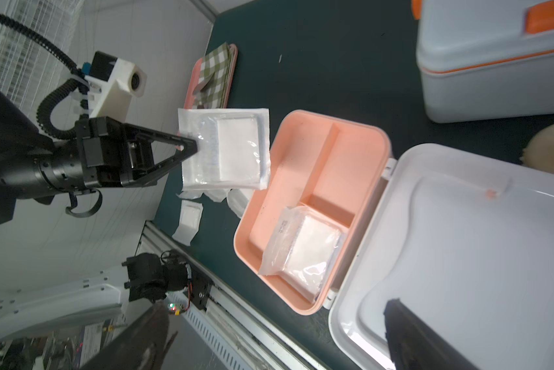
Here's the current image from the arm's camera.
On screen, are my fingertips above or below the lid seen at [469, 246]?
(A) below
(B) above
A
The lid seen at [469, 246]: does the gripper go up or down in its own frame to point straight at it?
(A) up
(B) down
B
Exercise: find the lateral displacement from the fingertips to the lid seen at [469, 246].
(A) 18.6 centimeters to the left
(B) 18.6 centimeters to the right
B
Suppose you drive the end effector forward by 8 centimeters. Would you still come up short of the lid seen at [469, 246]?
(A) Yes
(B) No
A
